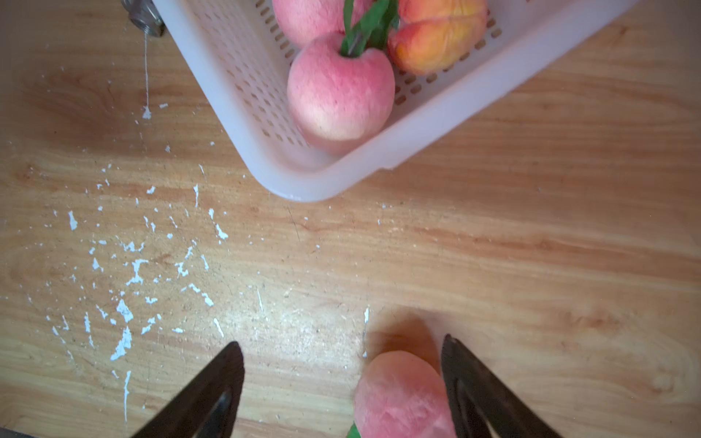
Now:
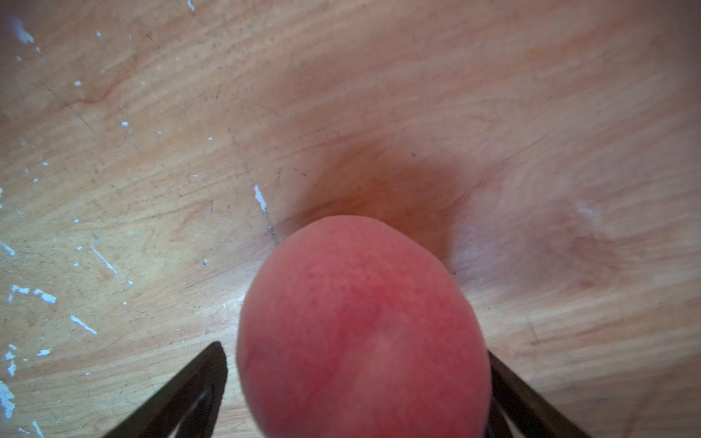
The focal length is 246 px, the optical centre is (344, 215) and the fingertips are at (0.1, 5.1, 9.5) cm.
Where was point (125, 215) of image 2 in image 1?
[288, 285]
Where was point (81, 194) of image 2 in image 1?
[271, 262]
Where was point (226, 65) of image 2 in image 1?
[381, 252]
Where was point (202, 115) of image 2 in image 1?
[358, 264]
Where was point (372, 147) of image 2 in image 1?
[432, 321]
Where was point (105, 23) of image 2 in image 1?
[335, 205]
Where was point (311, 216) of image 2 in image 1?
[388, 337]
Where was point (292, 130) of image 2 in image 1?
[398, 294]
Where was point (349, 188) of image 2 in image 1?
[412, 334]
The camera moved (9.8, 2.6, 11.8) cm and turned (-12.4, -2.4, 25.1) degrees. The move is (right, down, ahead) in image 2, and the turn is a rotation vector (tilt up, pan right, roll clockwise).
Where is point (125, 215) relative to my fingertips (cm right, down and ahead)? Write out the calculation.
Match in image 1: (288, 285)
Lens distortion: small
Corrected for the turn = (288, 285) rotated by (12.4, 2.4, -25.1) degrees = (323, 245)
Shift in x = 323 − 125 = 198 px
Pixels from centre = 323 − 344 = -21 px
Depth = (focal length × move right − pixels from centre × move ahead) ÷ shift = (246 × 9.8 − (-21) × 11.8) ÷ 198 = (2410.8 − (-247.8)) ÷ 198 = 2658.6 ÷ 198 = 13.4 cm
Right of the camera = (x − centre x) × depth ÷ focal length = (125 − 344) × 13.4 ÷ 246 = -11.9 cm
Down from the camera = (y − centre y) × depth ÷ focal length = (215 − 215) × 13.4 ÷ 246 = 0.0 cm
Offset = (right, down, depth) − fingertips = (-11.9, 0.0, 13.4) − (0.1, 5.1, 9.5) = (-12.0, -5.1, 3.9) cm
Between the fingers? no
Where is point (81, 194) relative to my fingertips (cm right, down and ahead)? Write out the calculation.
Match in image 1: (271, 262)
Lens distortion: small
Corrected for the turn = (271, 262) rotated by (12.4, 2.4, -25.1) degrees = (298, 233)
Shift in x = 298 − 81 = 217 px
Pixels from centre = 298 − 344 = -46 px
Depth = (focal length × move right − pixels from centre × move ahead) ÷ shift = (246 × 9.8 − (-46) × 11.8) ÷ 217 = (2410.8 − (-542.8)) ÷ 217 = 2953.6 ÷ 217 = 13.6 cm
Right of the camera ≈ -14.6 cm
Down from the camera ≈ -1.0 cm
Offset = (right, down, depth) − fingertips = (-14.6, -1.0, 13.6) − (0.1, 5.1, 9.5) = (-14.7, -6.1, 4.1) cm
Between the fingers? no
